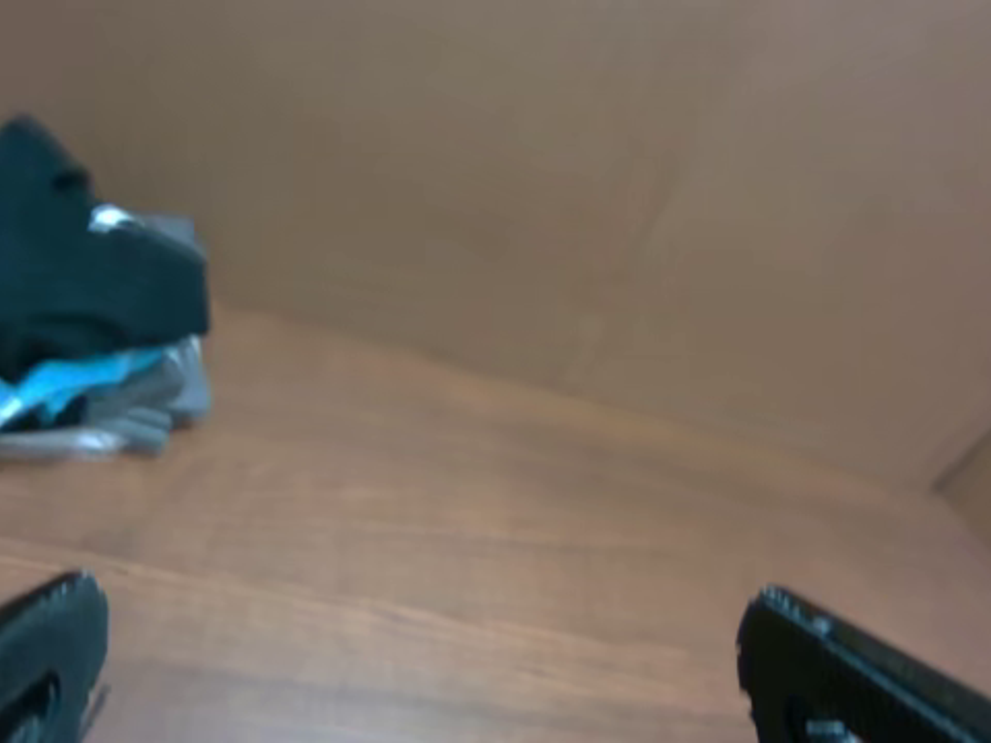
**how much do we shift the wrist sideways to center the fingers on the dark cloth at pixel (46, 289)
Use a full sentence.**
Lining my fingers up with the dark cloth at pixel (46, 289) takes a sideways move of 25.7 cm left.

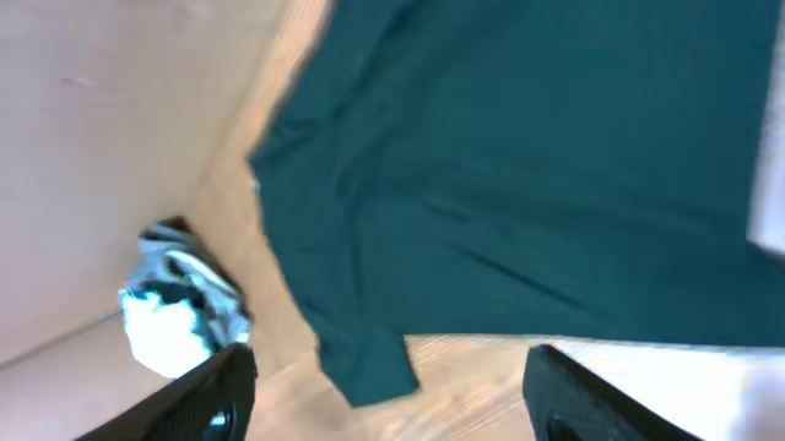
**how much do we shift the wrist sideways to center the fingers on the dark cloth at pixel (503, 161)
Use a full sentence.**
Lining my fingers up with the dark cloth at pixel (503, 161) takes a sideways move of 11.3 cm right.

